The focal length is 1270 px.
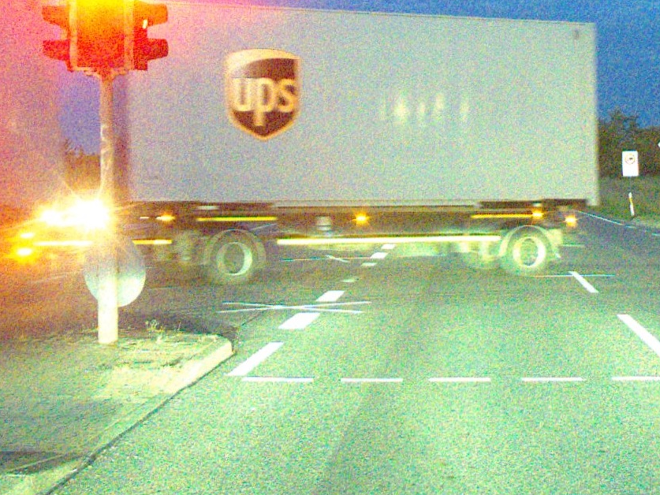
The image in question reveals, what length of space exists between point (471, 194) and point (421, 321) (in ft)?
20.9

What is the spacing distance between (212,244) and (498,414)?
38.1 ft

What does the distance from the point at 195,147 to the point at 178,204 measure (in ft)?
2.79

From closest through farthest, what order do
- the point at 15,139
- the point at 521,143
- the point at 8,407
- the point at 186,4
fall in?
the point at 8,407
the point at 15,139
the point at 186,4
the point at 521,143

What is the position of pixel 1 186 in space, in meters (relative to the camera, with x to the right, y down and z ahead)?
(-4.22, -0.77, 17.20)

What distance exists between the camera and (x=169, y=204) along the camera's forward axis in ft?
62.3

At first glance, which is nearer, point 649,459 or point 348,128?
point 649,459

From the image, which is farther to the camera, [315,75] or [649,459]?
[315,75]

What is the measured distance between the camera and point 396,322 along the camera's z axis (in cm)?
1390

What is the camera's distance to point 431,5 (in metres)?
19.5

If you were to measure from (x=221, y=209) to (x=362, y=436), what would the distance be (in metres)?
11.5

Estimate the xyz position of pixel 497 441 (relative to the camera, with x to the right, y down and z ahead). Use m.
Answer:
(0.99, 1.10, 7.55)

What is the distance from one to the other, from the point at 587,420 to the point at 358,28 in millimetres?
12188

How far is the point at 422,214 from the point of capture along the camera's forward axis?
67.3 ft

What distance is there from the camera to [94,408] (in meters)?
8.71

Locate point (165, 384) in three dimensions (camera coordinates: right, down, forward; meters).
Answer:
(-1.17, 0.94, 9.49)

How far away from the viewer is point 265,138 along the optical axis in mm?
19083

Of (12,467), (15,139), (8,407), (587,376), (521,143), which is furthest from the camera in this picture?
(521,143)

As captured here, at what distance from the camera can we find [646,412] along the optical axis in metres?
8.33

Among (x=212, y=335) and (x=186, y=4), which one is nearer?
(x=212, y=335)

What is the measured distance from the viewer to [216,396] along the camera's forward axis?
922 cm

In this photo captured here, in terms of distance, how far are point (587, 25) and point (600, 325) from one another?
8.32m

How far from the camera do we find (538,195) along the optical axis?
20.2 m
